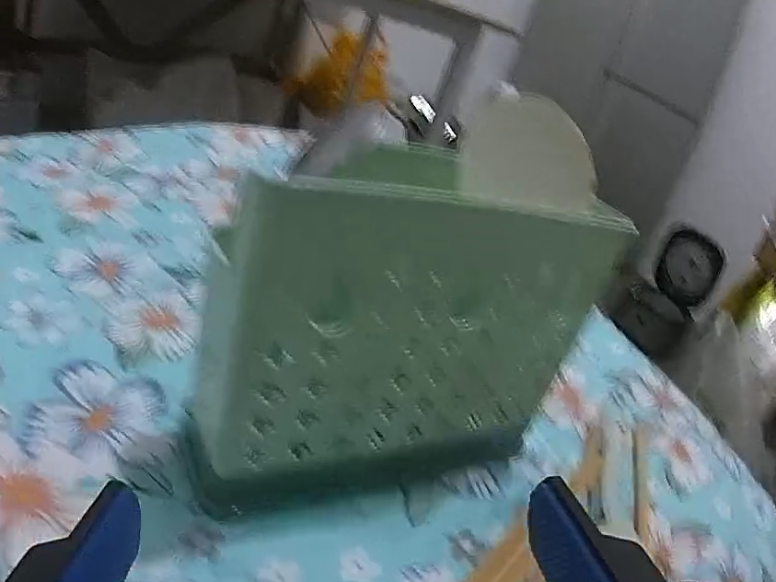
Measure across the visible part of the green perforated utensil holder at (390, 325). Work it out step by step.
True span ≈ 15.1 cm
Opposite edges: (376, 147), (435, 472)
Span in pixels = √((435 - 376)² + (472 - 147)²) = 330 px
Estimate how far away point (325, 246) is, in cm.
16.7
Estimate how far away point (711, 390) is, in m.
1.184
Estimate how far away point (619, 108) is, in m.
1.708
